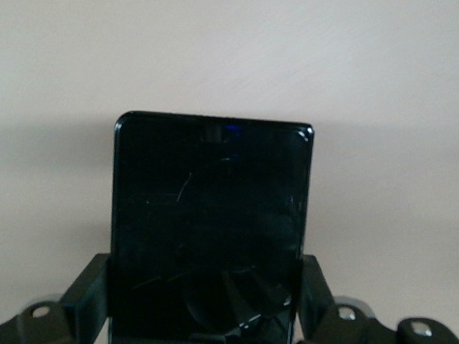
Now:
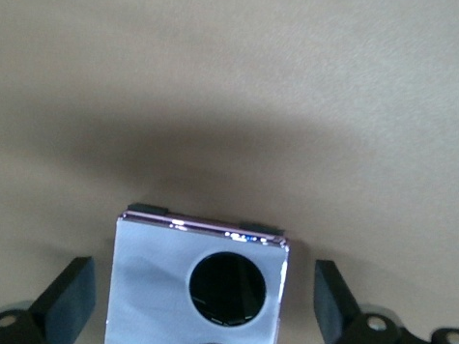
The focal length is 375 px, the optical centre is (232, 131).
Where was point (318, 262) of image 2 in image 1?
on the gripper
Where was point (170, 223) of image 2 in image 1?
moved
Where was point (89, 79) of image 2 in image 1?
out of view
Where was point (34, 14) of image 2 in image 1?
out of view
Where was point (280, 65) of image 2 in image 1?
[78, 142]
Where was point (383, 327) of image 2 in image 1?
on the gripper
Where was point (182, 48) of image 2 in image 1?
[7, 149]
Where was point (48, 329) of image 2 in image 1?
on the gripper
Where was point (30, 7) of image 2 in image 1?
out of view
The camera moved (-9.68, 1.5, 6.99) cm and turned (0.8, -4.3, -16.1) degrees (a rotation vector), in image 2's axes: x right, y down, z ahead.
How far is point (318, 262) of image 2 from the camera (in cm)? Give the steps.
In image 1: it moves with the camera, so can't triangulate
Depth by eye ≈ 14.4 cm
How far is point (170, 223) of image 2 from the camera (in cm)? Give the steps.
In image 1: it moved, so can't triangulate
Depth by eye ≈ 15.9 cm
